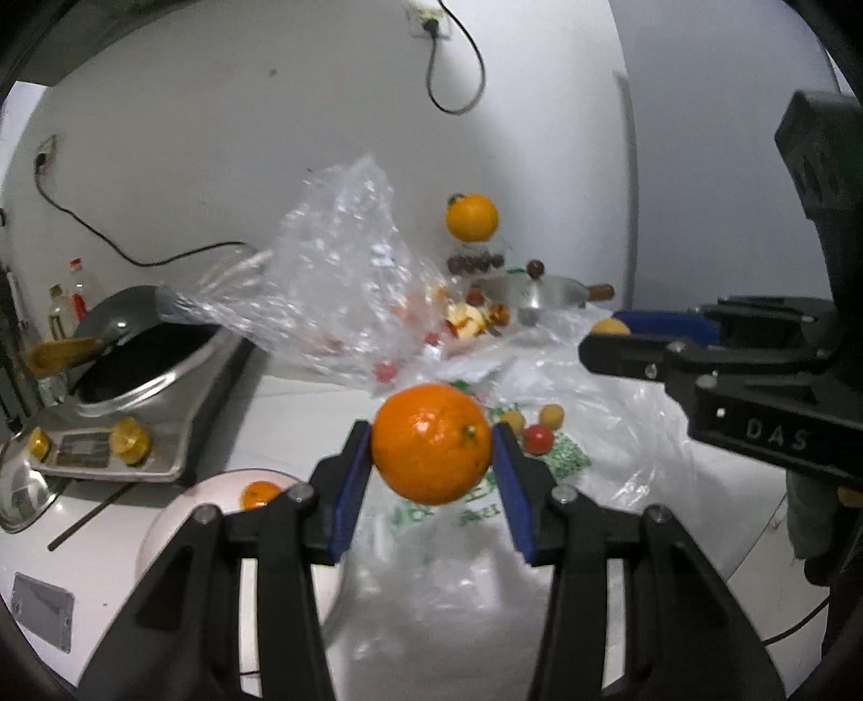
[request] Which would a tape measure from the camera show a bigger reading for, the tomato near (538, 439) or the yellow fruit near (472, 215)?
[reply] the yellow fruit
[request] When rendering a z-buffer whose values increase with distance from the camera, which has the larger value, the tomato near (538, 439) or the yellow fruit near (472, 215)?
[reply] the yellow fruit
